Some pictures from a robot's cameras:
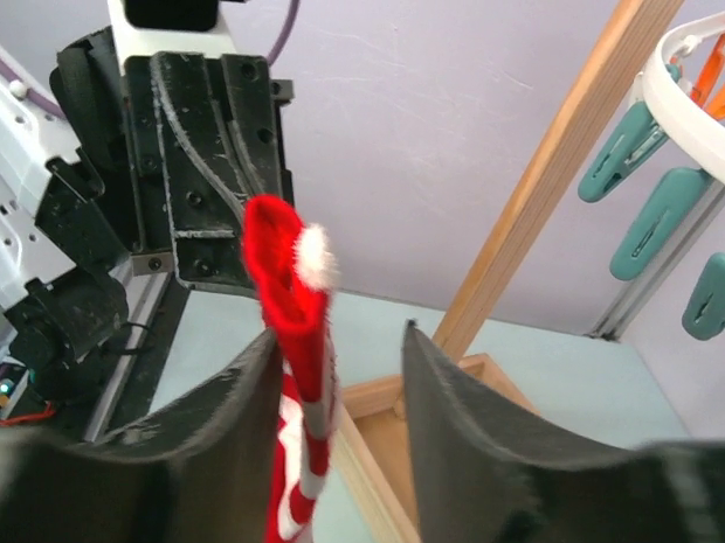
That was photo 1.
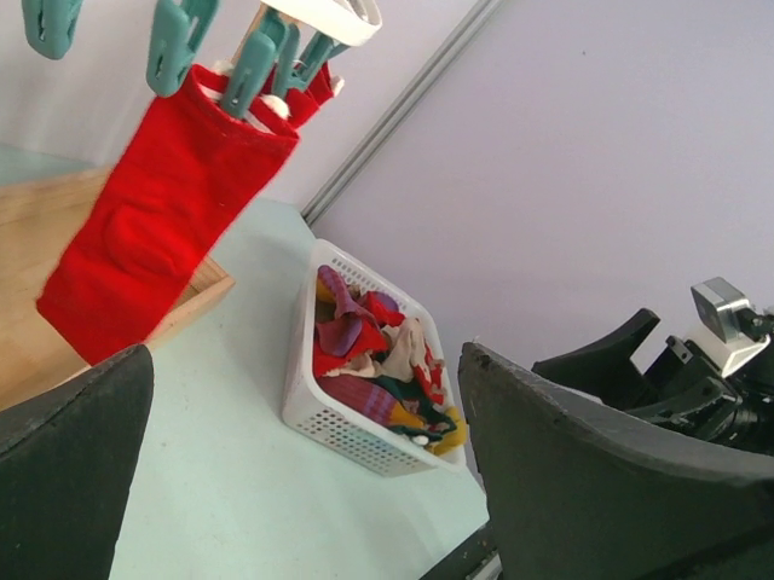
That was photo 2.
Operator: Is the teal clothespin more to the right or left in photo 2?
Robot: left
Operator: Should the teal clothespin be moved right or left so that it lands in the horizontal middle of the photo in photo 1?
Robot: left
